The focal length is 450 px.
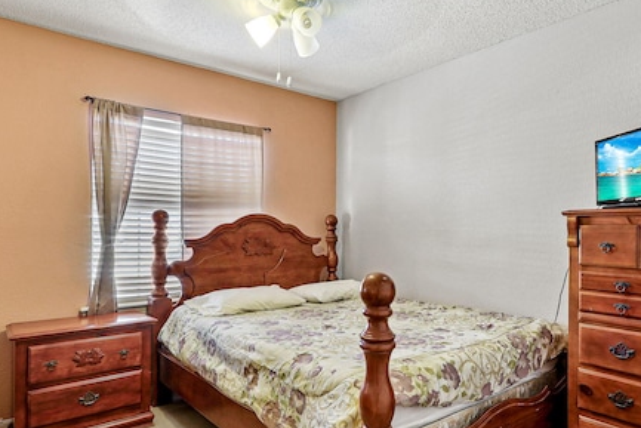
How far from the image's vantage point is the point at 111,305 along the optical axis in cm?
346

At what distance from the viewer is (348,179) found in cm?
461

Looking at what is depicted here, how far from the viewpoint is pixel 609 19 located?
2.59 metres

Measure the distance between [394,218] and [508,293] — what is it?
51.6 inches

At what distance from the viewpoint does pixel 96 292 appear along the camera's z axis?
3404mm

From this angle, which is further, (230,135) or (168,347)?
(230,135)

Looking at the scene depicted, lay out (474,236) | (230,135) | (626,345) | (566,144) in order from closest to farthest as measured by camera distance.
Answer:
(626,345), (566,144), (474,236), (230,135)

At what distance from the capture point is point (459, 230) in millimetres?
3444

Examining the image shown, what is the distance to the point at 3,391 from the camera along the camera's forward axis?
10.2ft

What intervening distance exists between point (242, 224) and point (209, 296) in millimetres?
751

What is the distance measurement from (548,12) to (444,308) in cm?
209

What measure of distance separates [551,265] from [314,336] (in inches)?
62.4

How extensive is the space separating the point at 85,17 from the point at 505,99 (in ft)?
9.30

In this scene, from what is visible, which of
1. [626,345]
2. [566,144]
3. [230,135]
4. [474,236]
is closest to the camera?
[626,345]

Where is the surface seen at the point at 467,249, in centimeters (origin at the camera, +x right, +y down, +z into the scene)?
(114, 28, 338)

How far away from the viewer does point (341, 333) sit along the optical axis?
103 inches

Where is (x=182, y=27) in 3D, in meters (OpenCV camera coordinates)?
(-0.89, -1.24, 3.17)

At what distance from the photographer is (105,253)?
3442 millimetres

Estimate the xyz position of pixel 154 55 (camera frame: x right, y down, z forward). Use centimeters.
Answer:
(-126, -122, 371)

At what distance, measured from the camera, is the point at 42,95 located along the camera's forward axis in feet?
10.8

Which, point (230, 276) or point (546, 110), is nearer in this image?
point (546, 110)

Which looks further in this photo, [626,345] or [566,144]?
[566,144]

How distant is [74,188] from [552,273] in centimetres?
330
